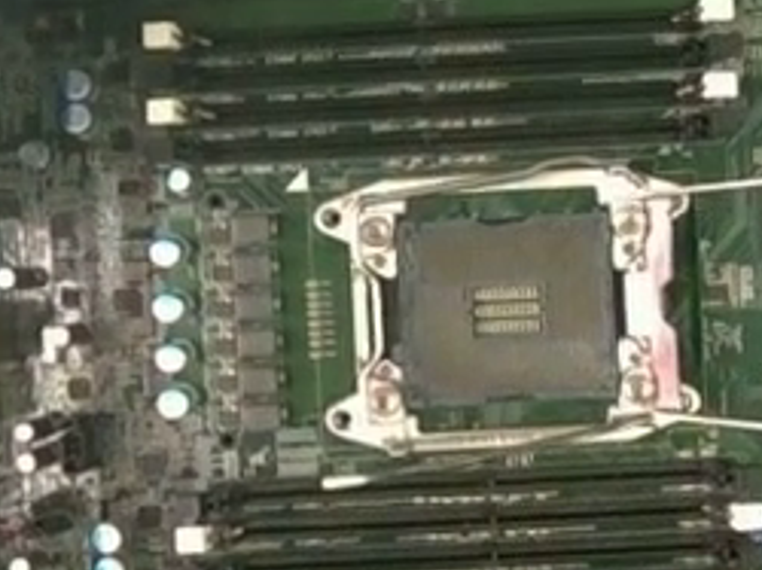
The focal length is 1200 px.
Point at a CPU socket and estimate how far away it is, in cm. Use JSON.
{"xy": [510, 321], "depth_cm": 33.1}
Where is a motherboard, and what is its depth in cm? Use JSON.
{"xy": [422, 315], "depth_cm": 33.1}
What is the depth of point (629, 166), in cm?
33.0
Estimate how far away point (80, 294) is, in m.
0.332
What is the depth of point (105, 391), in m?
0.332
